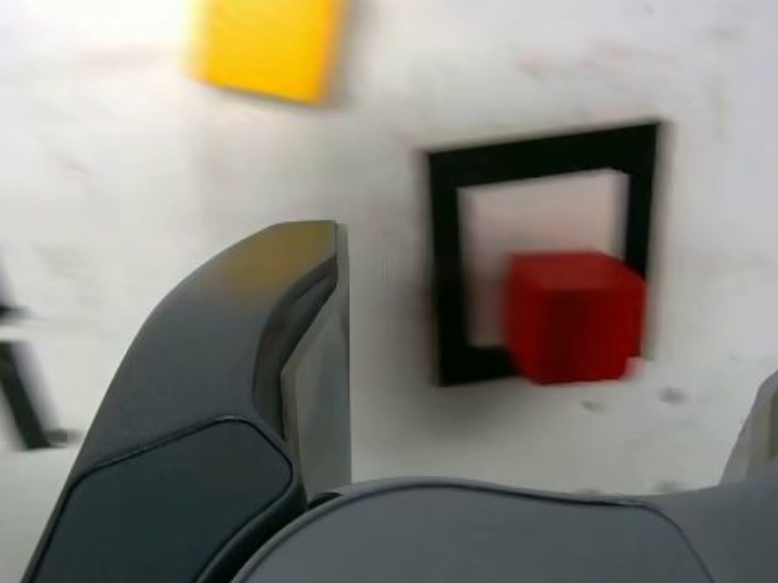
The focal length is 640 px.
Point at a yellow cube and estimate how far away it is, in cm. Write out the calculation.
Position in the image: (270, 0)
Endpoints: (199, 5), (337, 32)
Apparent size = √((337 - 199)² + (32 - 5)²) = 141 px
Actual size ≈ 4.2 cm
Distance = focal length · actual size / apparent size = 640 · 4.2 / 141 = 19.1 cm
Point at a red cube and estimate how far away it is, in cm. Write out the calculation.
Position in the image: (572, 316)
Endpoints: (503, 317), (642, 317)
Apparent size = 642 - 503 = 139 px
Actual size ≈ 5.2 cm
Distance = focal length · actual size / apparent size = 640 · 5.2 / 139 = 23.9 cm
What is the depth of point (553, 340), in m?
0.232
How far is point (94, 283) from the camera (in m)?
0.253
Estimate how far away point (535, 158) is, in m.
0.242
